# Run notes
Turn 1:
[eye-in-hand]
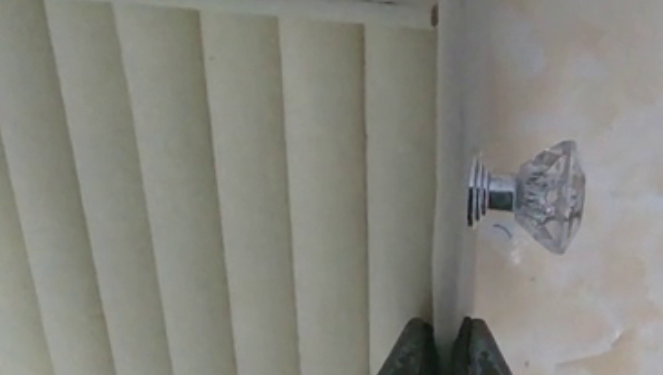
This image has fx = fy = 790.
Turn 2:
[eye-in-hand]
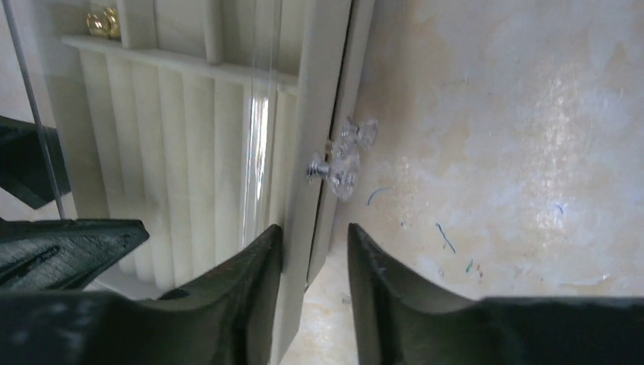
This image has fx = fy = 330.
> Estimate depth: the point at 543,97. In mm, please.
About 168 mm from the camera.
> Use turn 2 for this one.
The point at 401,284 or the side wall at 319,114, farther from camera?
My answer is the side wall at 319,114.
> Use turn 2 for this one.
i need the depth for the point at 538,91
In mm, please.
It's roughly 168 mm from the lens.
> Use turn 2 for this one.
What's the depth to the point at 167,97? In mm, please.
The point at 167,97 sits about 177 mm away.
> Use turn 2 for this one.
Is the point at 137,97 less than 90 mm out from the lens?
no
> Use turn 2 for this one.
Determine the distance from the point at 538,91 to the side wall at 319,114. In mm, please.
About 123 mm apart.
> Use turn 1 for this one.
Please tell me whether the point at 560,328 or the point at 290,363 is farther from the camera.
The point at 560,328, I'd say.
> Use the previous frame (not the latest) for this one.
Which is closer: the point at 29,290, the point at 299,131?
Should be the point at 299,131.
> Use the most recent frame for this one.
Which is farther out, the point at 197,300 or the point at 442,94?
The point at 442,94, I'd say.
